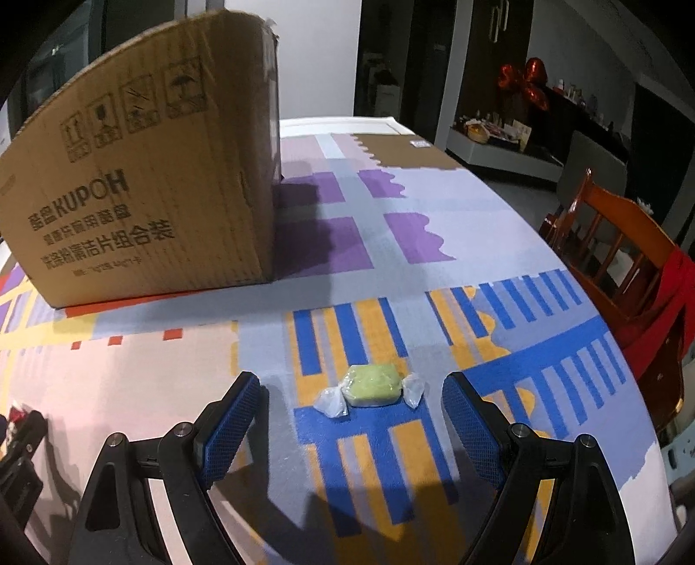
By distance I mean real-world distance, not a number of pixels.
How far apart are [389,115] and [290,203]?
3416 mm

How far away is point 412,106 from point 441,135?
772 mm

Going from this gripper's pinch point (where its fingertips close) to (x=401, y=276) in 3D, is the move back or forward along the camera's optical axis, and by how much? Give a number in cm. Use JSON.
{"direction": "forward", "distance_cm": 4.3}

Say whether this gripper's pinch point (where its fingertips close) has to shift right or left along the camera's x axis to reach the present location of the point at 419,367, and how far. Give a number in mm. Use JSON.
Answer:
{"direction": "right", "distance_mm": 34}

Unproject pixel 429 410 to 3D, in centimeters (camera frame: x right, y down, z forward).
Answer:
(3.7, 5.3, 11.7)

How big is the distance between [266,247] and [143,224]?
0.072 m

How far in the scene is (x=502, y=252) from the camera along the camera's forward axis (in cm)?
19.8

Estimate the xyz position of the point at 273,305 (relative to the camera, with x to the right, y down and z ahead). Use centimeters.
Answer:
(-4.6, 0.3, 15.2)

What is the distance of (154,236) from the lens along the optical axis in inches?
4.39

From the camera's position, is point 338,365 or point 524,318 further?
point 524,318

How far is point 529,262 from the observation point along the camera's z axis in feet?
0.635

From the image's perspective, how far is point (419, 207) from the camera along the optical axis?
0.752 ft

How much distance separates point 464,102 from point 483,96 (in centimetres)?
21.9

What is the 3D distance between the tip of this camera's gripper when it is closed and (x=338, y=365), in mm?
9

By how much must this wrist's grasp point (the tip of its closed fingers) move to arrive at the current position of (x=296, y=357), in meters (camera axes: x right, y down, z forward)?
(-0.029, -0.007, 0.003)

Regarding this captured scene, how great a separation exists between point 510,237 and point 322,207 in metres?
0.174

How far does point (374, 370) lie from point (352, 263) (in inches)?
3.19

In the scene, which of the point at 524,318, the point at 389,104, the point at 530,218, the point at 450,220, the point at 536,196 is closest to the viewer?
the point at 524,318

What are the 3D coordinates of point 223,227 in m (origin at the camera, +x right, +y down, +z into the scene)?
(-0.064, -0.036, 0.120)

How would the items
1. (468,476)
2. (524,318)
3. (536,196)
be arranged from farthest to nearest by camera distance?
(536,196), (524,318), (468,476)

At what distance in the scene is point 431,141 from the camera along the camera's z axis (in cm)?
230.3

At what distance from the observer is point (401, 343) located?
0.140 m

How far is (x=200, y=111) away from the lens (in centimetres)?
7.2

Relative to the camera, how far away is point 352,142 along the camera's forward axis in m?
0.348

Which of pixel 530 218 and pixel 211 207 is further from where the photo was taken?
pixel 530 218

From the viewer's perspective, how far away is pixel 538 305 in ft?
0.534

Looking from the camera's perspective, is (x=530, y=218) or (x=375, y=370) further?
(x=530, y=218)
